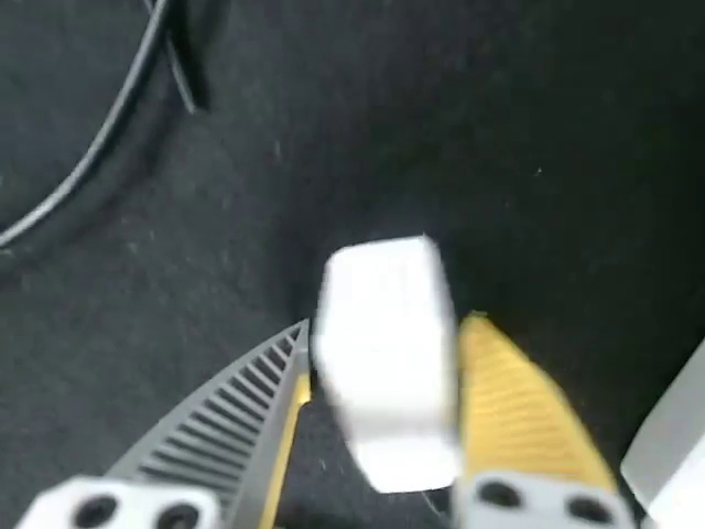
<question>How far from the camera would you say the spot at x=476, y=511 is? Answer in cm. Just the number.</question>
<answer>7.0</answer>
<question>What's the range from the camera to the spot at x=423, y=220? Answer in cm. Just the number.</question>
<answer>11.5</answer>
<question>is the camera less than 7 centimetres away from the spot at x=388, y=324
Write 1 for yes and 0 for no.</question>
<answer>0</answer>
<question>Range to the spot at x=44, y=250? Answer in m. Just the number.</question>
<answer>0.123</answer>
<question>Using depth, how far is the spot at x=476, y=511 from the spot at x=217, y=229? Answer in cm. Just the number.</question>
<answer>8.0</answer>
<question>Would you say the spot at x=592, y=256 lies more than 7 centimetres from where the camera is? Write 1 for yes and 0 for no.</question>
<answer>1</answer>
